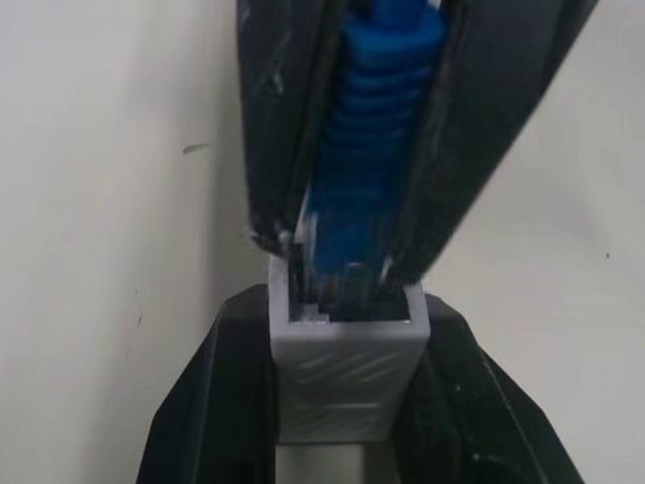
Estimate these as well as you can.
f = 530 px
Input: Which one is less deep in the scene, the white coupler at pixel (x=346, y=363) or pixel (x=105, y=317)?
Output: white coupler at pixel (x=346, y=363)
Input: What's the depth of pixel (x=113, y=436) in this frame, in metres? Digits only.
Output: 0.091
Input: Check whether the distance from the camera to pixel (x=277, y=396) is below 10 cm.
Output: yes
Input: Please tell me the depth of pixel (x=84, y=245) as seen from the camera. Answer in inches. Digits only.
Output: 4.5
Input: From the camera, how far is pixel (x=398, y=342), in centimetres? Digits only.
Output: 6.9
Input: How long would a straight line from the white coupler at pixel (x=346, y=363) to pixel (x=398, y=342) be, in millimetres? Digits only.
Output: 8
